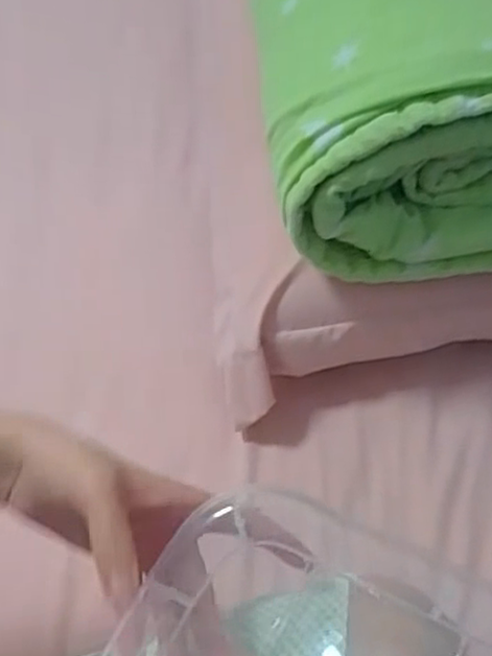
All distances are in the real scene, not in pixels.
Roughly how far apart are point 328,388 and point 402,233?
139mm

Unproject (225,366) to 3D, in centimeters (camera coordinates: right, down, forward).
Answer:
(-1.4, 3.0, 55.6)

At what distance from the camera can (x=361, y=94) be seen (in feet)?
1.44

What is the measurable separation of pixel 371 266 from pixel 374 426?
13.2cm

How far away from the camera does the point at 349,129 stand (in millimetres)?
440

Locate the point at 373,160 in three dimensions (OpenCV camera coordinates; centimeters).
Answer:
(7.9, -10.2, 44.1)

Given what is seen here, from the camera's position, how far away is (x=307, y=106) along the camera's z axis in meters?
0.47

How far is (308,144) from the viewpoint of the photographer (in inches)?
18.01

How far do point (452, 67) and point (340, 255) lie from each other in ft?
0.47

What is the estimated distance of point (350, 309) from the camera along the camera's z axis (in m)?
0.53

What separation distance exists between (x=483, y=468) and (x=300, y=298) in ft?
0.62

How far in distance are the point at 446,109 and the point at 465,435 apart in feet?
0.81

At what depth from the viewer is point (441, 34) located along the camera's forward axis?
440 mm

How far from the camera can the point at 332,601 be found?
0.38 metres

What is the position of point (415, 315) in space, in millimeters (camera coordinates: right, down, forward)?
(128, -9, 531)

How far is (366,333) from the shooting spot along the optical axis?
539mm

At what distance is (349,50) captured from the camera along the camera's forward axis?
0.47 metres
